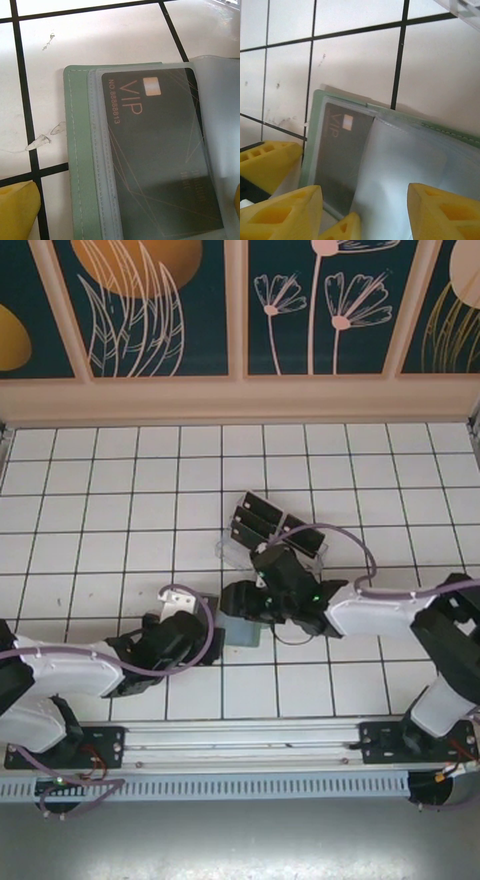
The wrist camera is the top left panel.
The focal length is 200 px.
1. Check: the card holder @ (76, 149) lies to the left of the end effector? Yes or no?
yes
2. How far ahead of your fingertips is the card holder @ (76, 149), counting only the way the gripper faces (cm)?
1.1 cm in the pointing direction.
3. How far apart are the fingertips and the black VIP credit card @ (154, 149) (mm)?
Something like 22 mm.
